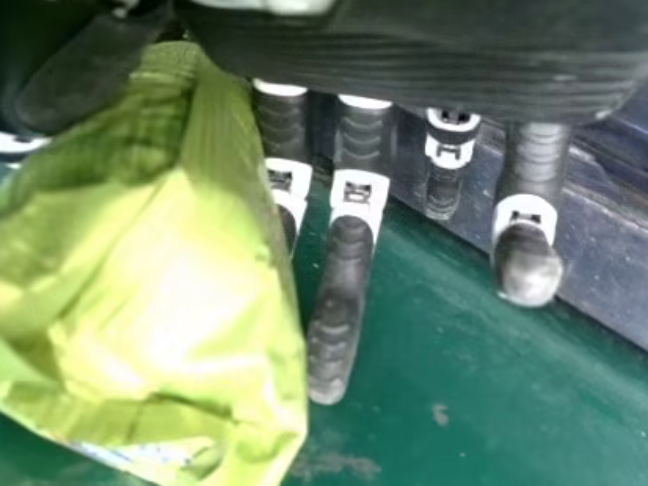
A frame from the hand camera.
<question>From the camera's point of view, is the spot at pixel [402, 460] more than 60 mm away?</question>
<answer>yes</answer>
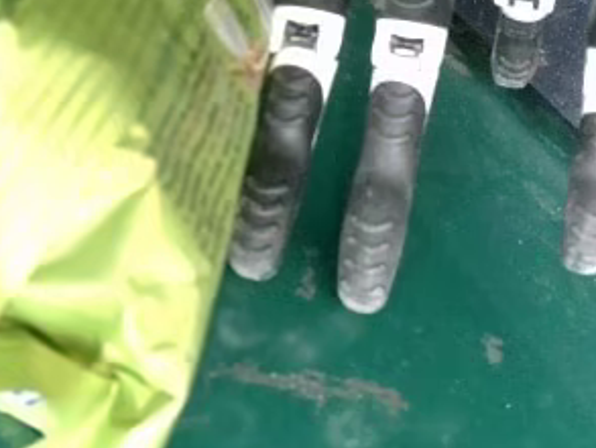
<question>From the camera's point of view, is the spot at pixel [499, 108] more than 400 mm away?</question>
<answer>no</answer>
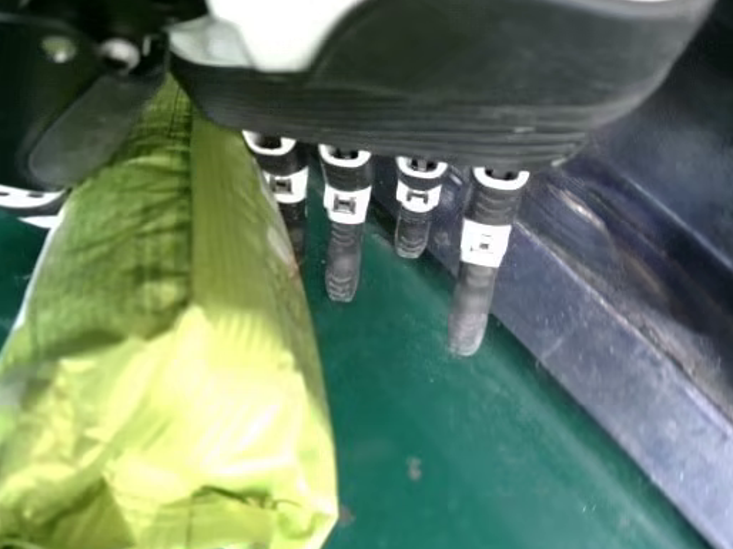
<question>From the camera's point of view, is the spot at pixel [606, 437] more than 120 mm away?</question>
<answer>yes</answer>
